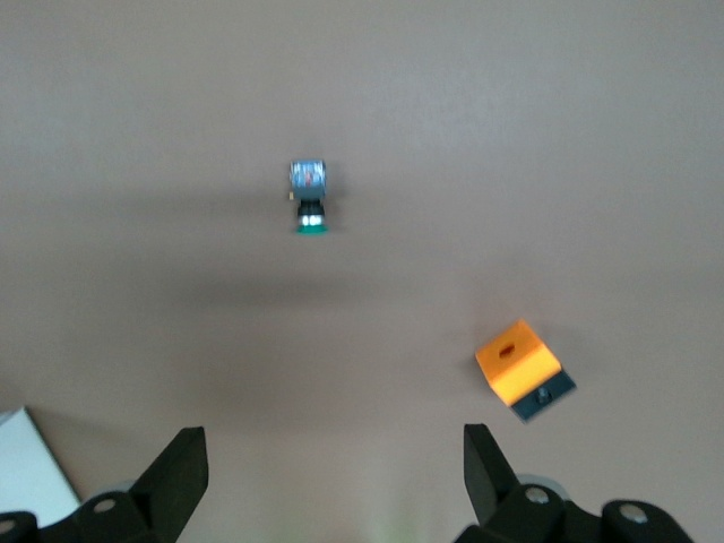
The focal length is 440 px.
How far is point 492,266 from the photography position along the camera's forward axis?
19.99 inches

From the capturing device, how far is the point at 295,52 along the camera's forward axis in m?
0.448

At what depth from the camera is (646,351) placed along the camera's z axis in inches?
20.99

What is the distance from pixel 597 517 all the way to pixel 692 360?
1.829 feet

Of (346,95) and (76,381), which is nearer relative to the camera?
(346,95)

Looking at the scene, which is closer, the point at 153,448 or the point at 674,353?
the point at 674,353

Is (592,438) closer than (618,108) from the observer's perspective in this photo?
No

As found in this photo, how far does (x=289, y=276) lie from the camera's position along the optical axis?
1.696ft

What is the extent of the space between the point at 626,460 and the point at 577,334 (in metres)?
0.204

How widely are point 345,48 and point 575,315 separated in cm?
39.8

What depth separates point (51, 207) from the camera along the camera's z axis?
0.499 metres

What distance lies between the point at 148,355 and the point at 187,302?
3.62 inches

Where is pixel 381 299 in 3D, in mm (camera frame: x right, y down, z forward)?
(20, 31, 522)

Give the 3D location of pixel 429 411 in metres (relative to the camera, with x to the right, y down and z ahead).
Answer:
(0.083, 0.178, 0.563)

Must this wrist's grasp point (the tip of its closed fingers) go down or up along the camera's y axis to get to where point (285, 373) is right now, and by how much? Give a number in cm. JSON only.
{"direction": "down", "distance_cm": 6.7}

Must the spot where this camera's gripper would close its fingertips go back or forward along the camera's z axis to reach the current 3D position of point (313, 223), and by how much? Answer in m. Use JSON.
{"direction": "forward", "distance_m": 0.308}

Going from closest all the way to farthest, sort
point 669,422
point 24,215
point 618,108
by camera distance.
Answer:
point 618,108 → point 24,215 → point 669,422

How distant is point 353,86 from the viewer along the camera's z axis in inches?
17.99

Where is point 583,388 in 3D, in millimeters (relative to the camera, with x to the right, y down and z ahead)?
(276, 146, 549)

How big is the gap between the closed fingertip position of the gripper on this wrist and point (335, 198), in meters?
0.358

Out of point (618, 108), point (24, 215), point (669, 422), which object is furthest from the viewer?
point (669, 422)

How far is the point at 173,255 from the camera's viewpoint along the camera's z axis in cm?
51.2

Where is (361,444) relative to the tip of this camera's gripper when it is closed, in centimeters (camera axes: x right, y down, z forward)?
(0.7, 16.7, 41.5)

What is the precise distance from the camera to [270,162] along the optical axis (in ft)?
1.577

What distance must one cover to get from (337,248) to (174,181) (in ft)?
0.646

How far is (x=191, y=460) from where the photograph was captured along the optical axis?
0.450 ft

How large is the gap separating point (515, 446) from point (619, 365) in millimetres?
167
